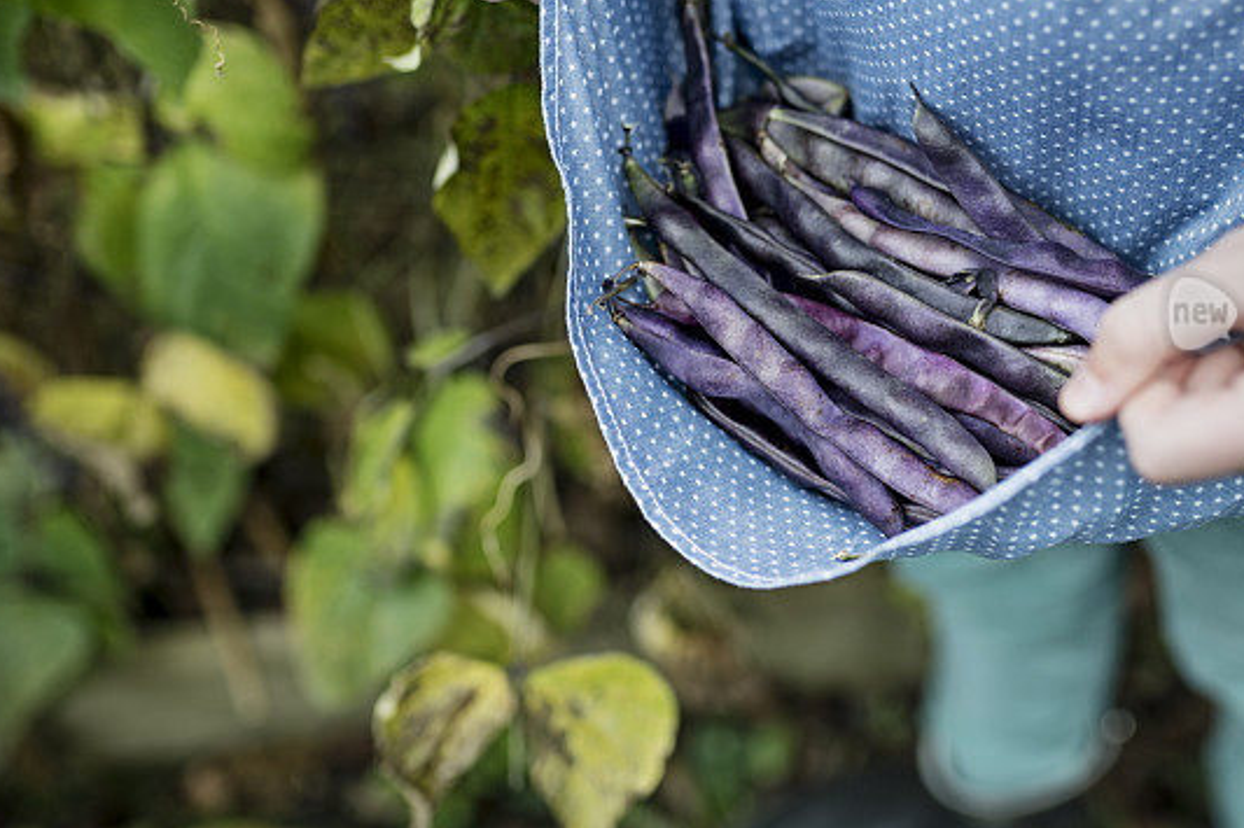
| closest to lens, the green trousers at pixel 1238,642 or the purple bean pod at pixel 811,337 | The purple bean pod. |
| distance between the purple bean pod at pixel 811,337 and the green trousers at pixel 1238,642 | 28.9 centimeters. |
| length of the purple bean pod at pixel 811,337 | 13.6 centimeters. |
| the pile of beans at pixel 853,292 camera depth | 47.4 centimeters. |
